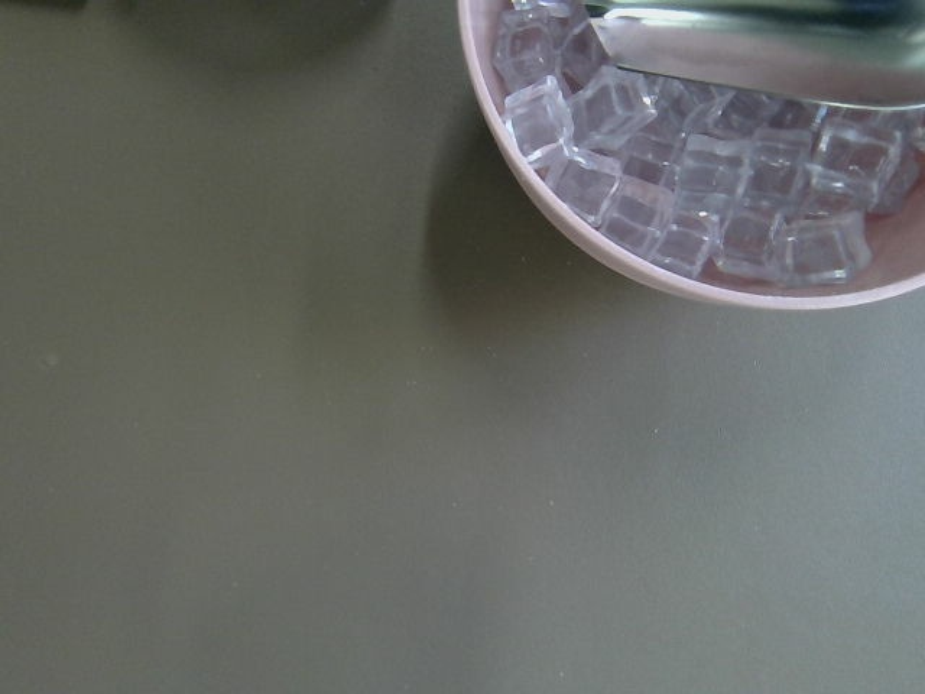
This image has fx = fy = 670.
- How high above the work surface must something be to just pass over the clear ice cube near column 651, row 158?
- The top of the clear ice cube near column 651, row 158 is 4.5 centimeters above the work surface.
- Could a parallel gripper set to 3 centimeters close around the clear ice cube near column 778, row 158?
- Yes.
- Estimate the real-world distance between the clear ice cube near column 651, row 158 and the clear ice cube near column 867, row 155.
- Between the clear ice cube near column 651, row 158 and the clear ice cube near column 867, row 155, the distance is 7.5 centimeters.
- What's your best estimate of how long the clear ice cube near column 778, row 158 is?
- The estimate for the length of the clear ice cube near column 778, row 158 is 2.7 centimeters.
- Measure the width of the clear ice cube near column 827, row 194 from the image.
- Width-wise, the clear ice cube near column 827, row 194 comes in at 2.1 centimeters.
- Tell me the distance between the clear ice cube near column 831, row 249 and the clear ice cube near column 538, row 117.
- The clear ice cube near column 831, row 249 and the clear ice cube near column 538, row 117 are 11.6 centimeters apart.
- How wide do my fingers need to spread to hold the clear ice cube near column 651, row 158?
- The span of the clear ice cube near column 651, row 158 from edge to edge is 2.1 centimeters.
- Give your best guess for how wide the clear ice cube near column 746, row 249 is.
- Side to side, the width of the clear ice cube near column 746, row 249 is about 1.9 centimeters.
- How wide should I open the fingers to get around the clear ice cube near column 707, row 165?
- From the image, the width of the clear ice cube near column 707, row 165 is estimated at 2.5 centimeters.
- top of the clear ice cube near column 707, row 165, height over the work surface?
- The top of the clear ice cube near column 707, row 165 is 4.9 centimeters above the work surface.
